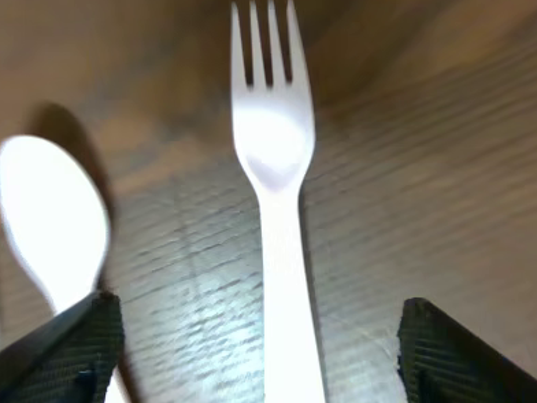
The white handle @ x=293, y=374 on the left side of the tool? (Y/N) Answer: N.
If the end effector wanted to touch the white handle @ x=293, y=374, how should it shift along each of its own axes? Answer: 1.3 centimeters to the right, 6.0 centimeters down, 3.9 centimeters forward.
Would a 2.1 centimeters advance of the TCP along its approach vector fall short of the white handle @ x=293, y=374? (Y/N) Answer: Y.
